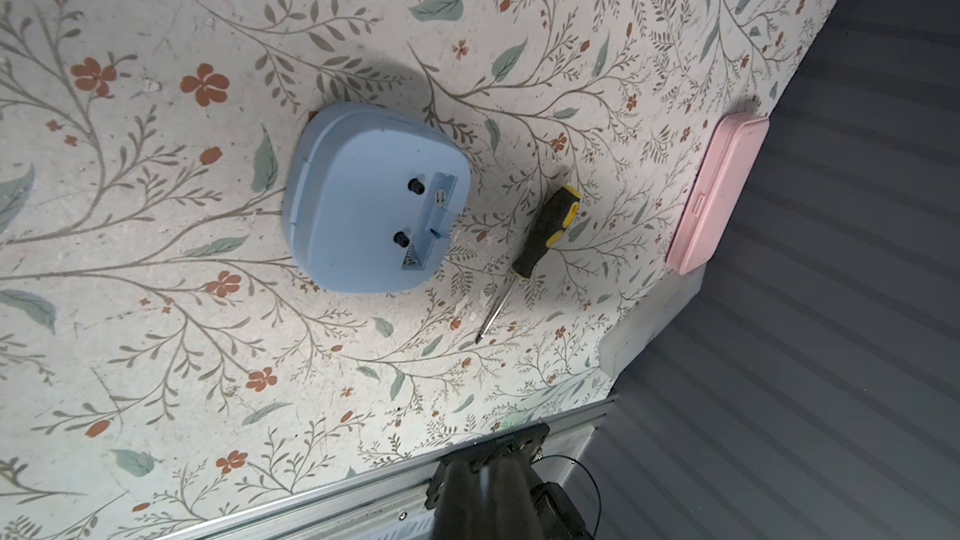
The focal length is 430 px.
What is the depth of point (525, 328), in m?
0.441
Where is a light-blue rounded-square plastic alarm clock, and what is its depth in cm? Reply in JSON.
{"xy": [355, 201], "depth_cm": 20.7}
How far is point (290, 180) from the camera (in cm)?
21.2
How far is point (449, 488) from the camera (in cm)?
8.5
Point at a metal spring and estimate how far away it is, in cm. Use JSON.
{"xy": [410, 260], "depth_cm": 24.7}
